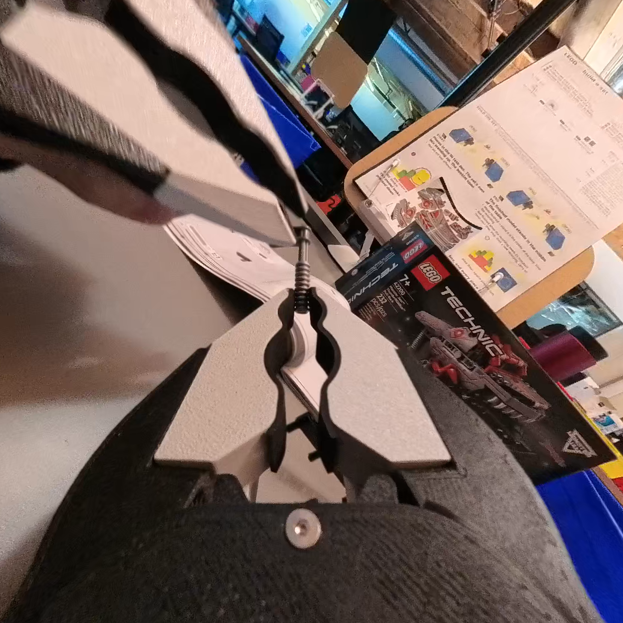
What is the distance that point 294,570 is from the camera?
44 mm

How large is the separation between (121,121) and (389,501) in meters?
0.112

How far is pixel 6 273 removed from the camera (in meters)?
0.134

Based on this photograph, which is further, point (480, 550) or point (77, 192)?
point (77, 192)

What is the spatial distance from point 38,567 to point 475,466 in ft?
0.261

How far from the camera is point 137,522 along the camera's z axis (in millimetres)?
52

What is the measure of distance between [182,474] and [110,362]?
112 millimetres

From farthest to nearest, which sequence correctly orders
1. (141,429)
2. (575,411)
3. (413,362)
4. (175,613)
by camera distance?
(575,411), (413,362), (141,429), (175,613)

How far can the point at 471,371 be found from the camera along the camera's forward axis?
332 millimetres

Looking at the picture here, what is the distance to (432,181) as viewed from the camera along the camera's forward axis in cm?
46.4

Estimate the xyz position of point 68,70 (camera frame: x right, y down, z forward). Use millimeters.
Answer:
(-59, -59, 74)

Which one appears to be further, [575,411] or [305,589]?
[575,411]

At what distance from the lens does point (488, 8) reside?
4109 mm

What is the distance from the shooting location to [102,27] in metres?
0.081

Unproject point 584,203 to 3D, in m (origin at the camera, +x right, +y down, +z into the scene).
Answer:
(0.400, -0.158, 0.460)

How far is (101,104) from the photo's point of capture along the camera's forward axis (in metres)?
0.078

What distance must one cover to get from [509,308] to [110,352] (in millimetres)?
482

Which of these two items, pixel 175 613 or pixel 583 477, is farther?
pixel 583 477

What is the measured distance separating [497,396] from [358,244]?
1.919 metres

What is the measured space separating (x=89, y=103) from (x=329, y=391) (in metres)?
0.096

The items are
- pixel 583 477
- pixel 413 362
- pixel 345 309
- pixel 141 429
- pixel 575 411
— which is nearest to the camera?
pixel 141 429

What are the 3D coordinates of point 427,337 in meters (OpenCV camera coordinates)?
(0.132, 0.030, 0.349)

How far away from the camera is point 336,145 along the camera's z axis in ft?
5.648
